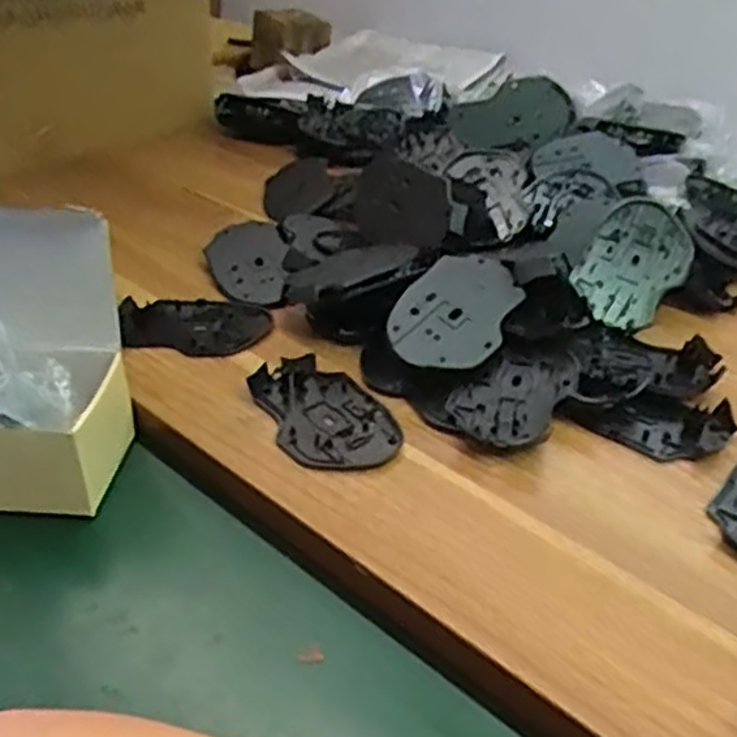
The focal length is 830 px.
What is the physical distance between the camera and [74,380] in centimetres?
52.5

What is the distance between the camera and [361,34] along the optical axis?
133.0 cm

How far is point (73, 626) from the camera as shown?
17.33 inches

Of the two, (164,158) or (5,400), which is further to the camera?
(164,158)

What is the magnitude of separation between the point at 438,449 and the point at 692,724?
213mm

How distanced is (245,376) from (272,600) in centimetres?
18.3

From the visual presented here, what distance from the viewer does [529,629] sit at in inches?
15.94

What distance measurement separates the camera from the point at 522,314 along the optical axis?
57.8cm

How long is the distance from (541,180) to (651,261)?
0.153 meters

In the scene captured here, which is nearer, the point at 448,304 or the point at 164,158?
the point at 448,304

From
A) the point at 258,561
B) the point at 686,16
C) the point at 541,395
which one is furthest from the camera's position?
the point at 686,16

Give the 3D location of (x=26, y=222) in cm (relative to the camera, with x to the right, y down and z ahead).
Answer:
(-19.9, -8.5, 48.8)

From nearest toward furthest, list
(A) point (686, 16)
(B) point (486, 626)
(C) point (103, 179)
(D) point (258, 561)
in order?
1. (B) point (486, 626)
2. (D) point (258, 561)
3. (C) point (103, 179)
4. (A) point (686, 16)

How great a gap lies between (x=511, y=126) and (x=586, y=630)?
1.903ft

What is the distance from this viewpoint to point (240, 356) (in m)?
0.600

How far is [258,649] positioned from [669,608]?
209mm

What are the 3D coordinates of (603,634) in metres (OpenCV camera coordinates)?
(0.115, 0.130, 0.405)

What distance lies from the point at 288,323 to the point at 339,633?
0.279 meters

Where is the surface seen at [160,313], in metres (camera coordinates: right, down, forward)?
(-0.161, -0.043, 0.646)

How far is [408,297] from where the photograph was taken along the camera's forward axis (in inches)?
22.75

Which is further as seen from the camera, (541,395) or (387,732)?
(541,395)

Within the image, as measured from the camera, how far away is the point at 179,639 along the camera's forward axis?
16.86 inches

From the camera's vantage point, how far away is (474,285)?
0.583 m
